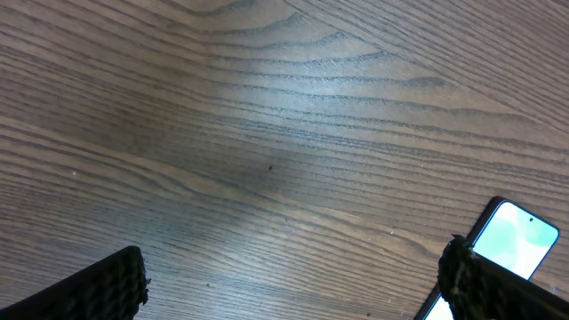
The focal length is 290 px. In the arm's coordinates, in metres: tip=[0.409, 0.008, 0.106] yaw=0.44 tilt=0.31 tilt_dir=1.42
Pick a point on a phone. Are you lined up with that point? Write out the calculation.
Phone: at (512, 236)
Going straight down, the gripper lands at: (256, 177)
Error right in the image ≈ 0.213 m
Error up in the image ≈ -0.057 m
Image right, in the arm's axes = (cos(yaw), sin(yaw)) = (cos(0.44), sin(0.44)) = (0.905, 0.426)
Image up, in the arm's axes = (-sin(yaw), cos(yaw)) = (-0.426, 0.905)
Move = error right × image right + error up × image up = 0.213 × (0.905, 0.426) + (-0.057) × (-0.426, 0.905) = (0.217, 0.039) m
Goal = tip + move = (0.409, 0.008) + (0.217, 0.039) = (0.626, 0.047) m
Length of the move = √(0.217² + 0.039²) = 0.220 m
Lined up (within 0.02 m)? 0.220 ≥ 0.02, so no
